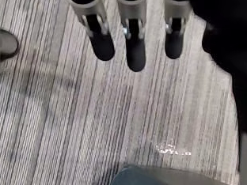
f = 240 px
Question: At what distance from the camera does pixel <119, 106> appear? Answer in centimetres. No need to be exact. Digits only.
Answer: 58

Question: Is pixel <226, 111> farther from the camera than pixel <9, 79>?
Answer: yep

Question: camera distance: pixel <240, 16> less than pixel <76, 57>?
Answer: yep

